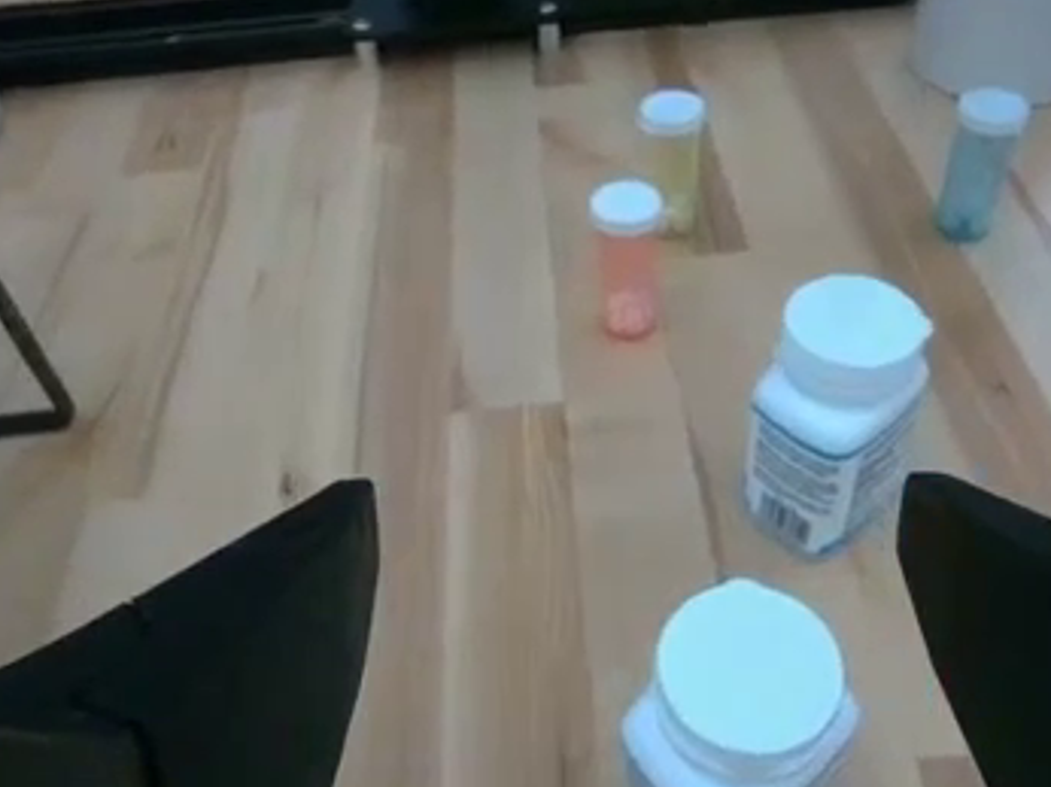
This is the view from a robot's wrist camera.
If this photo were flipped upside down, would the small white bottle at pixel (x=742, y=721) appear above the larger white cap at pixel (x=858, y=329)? Yes.
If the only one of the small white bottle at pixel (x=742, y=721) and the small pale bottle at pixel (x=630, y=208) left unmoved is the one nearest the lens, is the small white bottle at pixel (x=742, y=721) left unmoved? Yes.
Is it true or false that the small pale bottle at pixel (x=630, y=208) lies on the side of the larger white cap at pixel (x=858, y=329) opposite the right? True.
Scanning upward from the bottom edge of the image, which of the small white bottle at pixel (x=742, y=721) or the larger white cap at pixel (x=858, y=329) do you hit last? The larger white cap.
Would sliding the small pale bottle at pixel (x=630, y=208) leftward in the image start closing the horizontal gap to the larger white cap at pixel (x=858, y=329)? No.
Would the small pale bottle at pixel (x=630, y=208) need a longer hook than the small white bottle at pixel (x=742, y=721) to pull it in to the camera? Yes.
